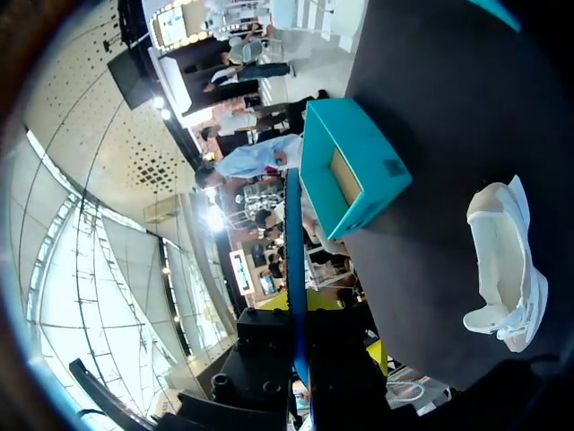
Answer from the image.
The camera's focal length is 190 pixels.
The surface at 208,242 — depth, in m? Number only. 6.75
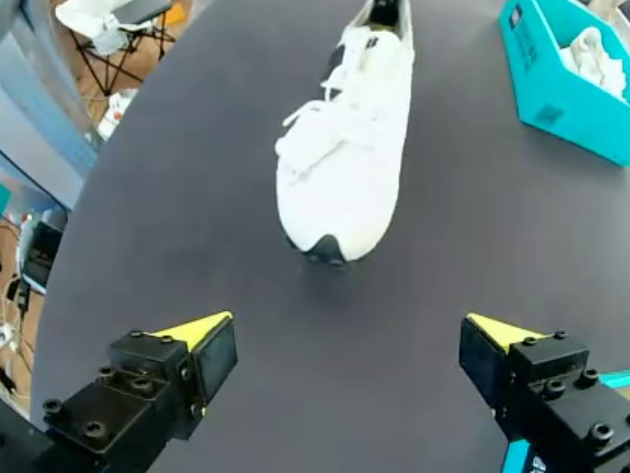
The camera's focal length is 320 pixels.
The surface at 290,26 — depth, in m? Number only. 0.49
